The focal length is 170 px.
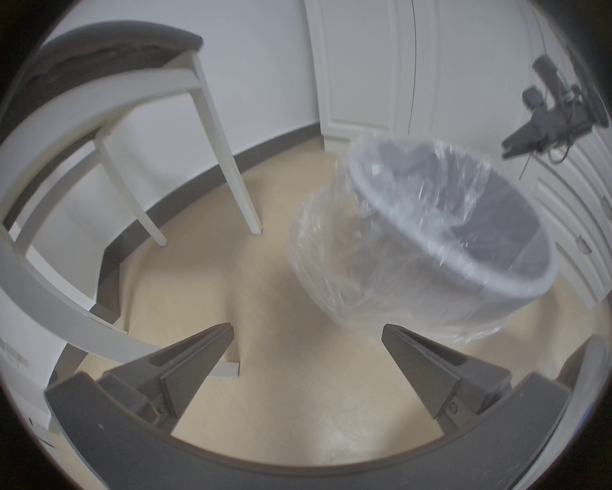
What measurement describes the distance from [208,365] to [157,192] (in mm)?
721

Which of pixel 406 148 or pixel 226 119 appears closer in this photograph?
pixel 406 148

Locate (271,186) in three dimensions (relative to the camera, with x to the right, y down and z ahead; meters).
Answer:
(-0.128, -0.224, 0.595)

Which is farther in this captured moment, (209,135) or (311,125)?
(311,125)

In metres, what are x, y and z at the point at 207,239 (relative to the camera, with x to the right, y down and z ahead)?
(-0.301, -0.020, 0.457)

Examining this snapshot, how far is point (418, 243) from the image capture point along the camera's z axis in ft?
0.25

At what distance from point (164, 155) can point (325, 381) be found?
0.81 m

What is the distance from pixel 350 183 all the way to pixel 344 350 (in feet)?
0.84

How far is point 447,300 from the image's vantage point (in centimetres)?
7.1

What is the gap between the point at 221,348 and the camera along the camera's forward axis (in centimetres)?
7.9

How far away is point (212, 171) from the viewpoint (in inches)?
23.98

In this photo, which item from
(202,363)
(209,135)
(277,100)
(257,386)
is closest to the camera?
(202,363)

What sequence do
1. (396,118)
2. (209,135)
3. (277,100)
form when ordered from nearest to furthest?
(209,135), (396,118), (277,100)

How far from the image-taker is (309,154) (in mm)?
754

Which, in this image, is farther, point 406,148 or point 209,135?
point 209,135

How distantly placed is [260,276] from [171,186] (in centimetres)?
54.9

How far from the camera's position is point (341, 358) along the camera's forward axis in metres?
0.24

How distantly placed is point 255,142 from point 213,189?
301 millimetres

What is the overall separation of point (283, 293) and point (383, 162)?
0.928 ft

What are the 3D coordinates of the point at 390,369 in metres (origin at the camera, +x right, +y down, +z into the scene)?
(0.139, 0.202, 0.211)

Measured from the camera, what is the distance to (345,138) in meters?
0.64

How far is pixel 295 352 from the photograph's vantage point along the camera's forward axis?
0.826ft

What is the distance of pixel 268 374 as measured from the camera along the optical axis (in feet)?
0.76
